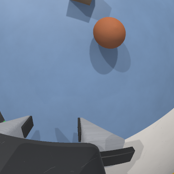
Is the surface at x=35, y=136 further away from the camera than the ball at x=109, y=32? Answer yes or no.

yes

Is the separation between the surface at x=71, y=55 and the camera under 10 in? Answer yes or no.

yes

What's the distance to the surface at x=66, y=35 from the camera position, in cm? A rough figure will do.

12 cm

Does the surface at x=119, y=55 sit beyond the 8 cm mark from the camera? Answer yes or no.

yes

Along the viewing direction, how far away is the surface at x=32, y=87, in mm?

129 mm

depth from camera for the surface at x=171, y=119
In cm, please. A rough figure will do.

19 cm

